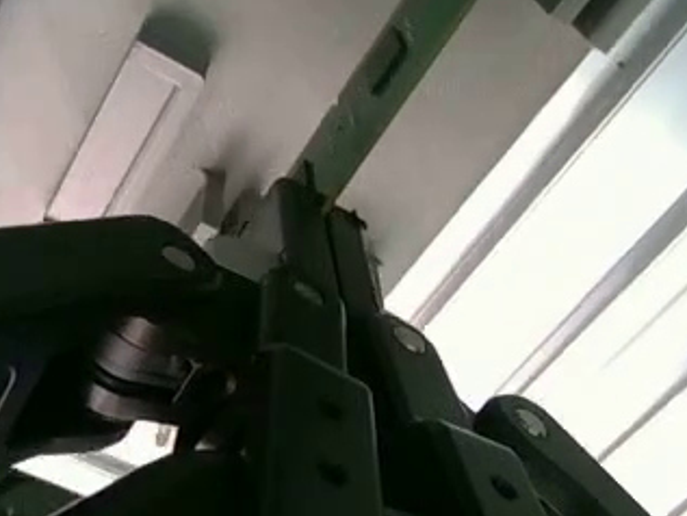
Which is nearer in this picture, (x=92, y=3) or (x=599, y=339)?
(x=92, y=3)

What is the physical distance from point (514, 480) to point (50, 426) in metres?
0.06

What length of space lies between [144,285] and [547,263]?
156 millimetres

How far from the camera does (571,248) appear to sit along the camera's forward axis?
0.783 feet

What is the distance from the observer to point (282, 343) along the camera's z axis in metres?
0.11

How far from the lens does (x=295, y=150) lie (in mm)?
209

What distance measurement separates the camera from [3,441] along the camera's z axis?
0.10m

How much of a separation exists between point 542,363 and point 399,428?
0.520 ft

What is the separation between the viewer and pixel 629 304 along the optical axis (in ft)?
0.82

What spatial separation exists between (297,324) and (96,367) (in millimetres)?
28

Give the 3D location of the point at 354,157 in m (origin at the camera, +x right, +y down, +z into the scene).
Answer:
(0.002, -0.019, 0.163)

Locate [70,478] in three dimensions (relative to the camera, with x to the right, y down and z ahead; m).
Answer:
(-0.091, 0.073, 0.276)

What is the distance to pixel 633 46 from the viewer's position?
0.688 ft

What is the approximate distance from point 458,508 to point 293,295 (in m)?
0.04

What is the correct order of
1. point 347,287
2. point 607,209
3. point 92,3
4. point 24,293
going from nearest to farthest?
1. point 24,293
2. point 347,287
3. point 92,3
4. point 607,209

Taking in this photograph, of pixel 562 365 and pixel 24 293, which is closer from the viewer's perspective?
pixel 24 293

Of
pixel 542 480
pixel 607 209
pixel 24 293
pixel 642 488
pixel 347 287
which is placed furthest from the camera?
pixel 642 488

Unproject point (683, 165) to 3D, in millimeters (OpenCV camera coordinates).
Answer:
(85, -23, 227)

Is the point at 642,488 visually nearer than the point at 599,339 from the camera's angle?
No

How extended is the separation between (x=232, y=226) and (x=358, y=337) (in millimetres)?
87

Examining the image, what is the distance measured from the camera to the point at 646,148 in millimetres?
224

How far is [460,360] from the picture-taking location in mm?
258

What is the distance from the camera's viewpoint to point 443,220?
22.3 centimetres
